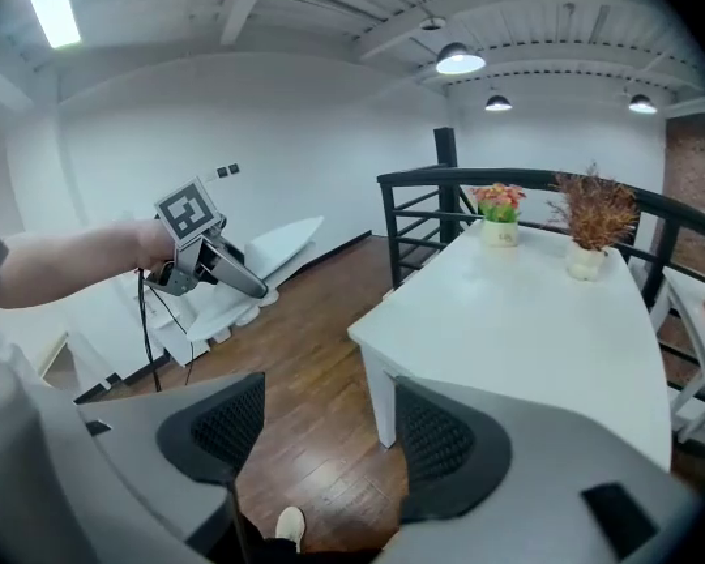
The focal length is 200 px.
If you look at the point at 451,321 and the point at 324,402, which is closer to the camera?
the point at 451,321

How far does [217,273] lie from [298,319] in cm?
160.7

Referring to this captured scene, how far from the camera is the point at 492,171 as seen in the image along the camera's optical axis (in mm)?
736

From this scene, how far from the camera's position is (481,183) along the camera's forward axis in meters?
0.804

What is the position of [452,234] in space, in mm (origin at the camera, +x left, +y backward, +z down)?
(-1146, -2115, -539)

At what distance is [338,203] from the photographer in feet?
8.761

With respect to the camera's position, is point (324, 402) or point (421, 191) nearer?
point (324, 402)

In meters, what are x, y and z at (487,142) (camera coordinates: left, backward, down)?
(-3.258, -3.622, -3.240)

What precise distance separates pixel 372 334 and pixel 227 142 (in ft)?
7.656

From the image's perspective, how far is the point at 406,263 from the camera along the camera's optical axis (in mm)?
1434

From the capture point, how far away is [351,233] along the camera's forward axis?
298.5cm

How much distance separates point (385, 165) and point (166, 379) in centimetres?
406.7

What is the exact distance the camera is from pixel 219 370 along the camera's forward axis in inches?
51.45

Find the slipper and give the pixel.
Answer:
(291, 525)

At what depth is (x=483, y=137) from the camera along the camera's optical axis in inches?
142.47

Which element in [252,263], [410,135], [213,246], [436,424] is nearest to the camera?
[436,424]

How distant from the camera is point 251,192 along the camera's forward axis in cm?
187.5

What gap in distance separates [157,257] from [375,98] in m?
3.797
